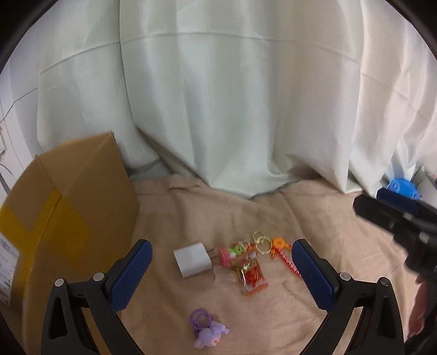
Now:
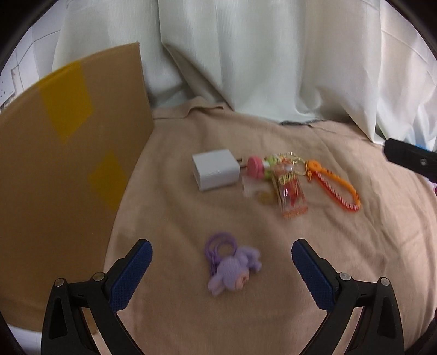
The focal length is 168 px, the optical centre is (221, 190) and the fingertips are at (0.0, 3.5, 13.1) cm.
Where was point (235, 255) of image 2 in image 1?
[209, 327]
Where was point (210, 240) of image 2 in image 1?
[193, 314]
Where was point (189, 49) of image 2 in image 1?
[161, 135]
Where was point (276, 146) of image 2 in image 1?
[245, 226]
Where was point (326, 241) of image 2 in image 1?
[282, 308]
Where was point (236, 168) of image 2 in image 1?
[208, 261]
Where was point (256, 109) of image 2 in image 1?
[229, 181]
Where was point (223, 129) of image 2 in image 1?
[199, 212]
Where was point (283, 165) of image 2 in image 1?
[247, 253]
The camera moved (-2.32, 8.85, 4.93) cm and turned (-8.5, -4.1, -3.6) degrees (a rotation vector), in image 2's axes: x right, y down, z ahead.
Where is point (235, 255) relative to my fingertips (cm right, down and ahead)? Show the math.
In image 1: (209, 327)
Lens distortion: too large to triangulate
Depth: about 13.0 cm
Right of the camera: about 1.2 cm
Down from the camera: about 5.3 cm
From the fingertips = (right, down, depth) - fingertips = (1.2, 5.3, 13.0) - (0.0, 3.5, 13.1) = (1.2, 1.8, -0.1) cm
Would closing now pinch that exact spot? maybe
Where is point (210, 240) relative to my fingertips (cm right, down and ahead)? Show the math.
In image 1: (193, 314)
Lens distortion: too large to triangulate
Depth: about 15.2 cm
Right of the camera = (x - centre x) * depth / focal length = (210 - 221) * 15.2 / 168 = -1.0 cm
Down from the camera = (y - centre y) * depth / focal length = (240 - 190) * 15.2 / 168 = 4.5 cm
From the fingertips = (right, down, depth) - fingertips = (-1.0, 4.5, 15.2) - (0.0, 3.5, 13.1) = (-1.0, 1.0, 2.1) cm
Would closing now pinch that exact spot? no
